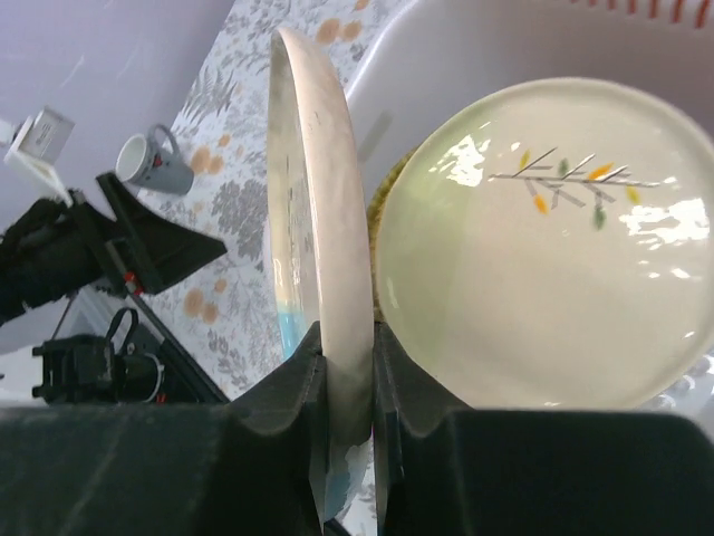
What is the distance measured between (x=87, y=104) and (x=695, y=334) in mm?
788

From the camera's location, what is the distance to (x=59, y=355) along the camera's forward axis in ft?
1.59

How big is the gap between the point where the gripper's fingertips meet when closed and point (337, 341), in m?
0.04

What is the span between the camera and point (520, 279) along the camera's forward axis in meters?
0.26

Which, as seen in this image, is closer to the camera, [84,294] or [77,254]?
[77,254]

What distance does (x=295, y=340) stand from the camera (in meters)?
0.25

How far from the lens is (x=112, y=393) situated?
513mm

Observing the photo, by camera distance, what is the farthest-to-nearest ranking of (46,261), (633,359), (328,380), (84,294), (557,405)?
1. (84,294)
2. (46,261)
3. (557,405)
4. (633,359)
5. (328,380)

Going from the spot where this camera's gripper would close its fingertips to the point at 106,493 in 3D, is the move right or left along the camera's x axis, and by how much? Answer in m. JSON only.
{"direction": "left", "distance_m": 0.016}

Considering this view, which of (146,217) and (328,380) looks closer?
(328,380)

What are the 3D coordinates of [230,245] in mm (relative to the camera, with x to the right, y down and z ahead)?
(-169, -37, 584)

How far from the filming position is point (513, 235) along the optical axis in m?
0.27

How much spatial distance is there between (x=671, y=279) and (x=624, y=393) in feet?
0.20

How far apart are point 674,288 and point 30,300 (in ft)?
1.39

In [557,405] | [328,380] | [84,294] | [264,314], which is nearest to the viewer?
[328,380]

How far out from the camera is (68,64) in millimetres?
625

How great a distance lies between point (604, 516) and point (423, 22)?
347 millimetres

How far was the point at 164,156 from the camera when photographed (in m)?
0.61

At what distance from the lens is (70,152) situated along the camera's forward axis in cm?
67.7

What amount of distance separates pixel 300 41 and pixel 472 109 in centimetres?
20.0

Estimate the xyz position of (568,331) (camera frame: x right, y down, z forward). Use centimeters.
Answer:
(11.6, 3.2, 24.0)

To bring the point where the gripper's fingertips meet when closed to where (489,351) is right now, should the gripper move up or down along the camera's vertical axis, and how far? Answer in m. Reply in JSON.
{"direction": "down", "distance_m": 0.029}

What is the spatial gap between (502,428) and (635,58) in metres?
0.28

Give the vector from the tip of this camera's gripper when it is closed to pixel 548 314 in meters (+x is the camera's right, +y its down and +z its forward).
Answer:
(0.110, 0.004, 0.099)

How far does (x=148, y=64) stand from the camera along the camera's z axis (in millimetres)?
697

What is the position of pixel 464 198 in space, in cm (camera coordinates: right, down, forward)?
(7.2, -5.0, 29.6)

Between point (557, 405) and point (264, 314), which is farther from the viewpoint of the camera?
point (264, 314)
